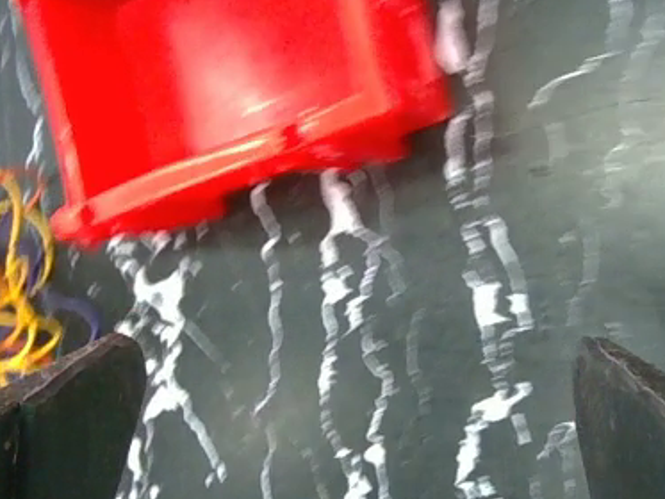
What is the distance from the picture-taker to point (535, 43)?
27.6 cm

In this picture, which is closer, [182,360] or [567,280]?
[567,280]

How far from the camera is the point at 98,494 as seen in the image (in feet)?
0.420

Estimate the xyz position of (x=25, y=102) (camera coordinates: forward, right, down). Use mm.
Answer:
(404, -154, -74)

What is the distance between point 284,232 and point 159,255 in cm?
7.0

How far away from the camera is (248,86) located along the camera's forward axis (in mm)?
334

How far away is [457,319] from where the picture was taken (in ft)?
0.969

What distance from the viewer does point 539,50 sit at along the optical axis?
10.82 inches

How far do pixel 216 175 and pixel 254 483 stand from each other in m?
0.157

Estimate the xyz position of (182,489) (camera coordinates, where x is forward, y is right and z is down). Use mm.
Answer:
(366, -70, 113)

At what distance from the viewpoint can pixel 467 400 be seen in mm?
295

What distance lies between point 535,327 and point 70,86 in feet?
0.708

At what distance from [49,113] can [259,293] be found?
15.1 cm

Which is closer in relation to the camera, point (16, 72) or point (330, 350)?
point (330, 350)

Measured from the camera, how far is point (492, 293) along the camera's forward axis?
0.944ft

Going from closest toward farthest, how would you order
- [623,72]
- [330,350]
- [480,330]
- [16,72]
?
1. [623,72]
2. [480,330]
3. [330,350]
4. [16,72]

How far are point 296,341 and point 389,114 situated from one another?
0.441ft

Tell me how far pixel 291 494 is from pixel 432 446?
7.2 centimetres

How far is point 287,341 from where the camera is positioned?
1.095 feet

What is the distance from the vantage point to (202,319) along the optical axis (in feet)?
1.167

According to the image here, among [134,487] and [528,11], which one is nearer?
[528,11]

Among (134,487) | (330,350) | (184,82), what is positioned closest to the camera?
(330,350)

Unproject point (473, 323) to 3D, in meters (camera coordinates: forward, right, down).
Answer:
(0.292, 0.054, 0.028)
